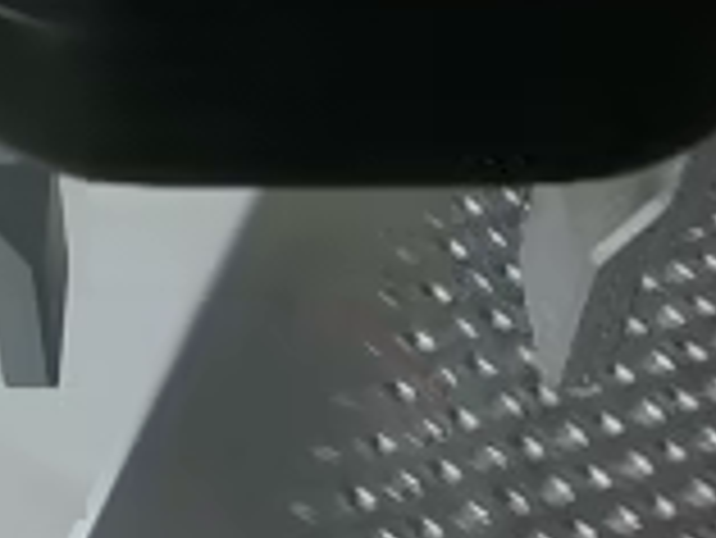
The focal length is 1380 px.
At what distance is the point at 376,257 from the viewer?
1.405ft

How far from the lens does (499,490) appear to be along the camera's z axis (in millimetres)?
391

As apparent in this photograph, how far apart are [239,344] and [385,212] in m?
0.074

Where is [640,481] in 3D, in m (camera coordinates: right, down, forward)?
(0.080, 0.061, 0.408)

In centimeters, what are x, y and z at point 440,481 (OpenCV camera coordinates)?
(2.3, 5.9, 39.0)

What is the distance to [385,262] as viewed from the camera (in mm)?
428

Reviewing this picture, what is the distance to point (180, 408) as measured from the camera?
1.230 feet

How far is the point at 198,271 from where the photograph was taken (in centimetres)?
41.0

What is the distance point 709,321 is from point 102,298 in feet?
0.634

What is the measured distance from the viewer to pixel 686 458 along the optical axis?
41.9 cm

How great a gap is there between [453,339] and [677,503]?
78mm

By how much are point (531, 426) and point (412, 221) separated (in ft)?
0.251

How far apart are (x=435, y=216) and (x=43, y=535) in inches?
6.64

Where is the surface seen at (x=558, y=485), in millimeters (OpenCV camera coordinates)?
(56, 61, 400)

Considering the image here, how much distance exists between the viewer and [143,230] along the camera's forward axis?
415 mm

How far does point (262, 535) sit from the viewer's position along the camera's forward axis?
14.14 inches

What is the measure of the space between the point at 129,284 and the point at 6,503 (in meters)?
0.082

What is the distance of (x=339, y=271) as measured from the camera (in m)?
0.420
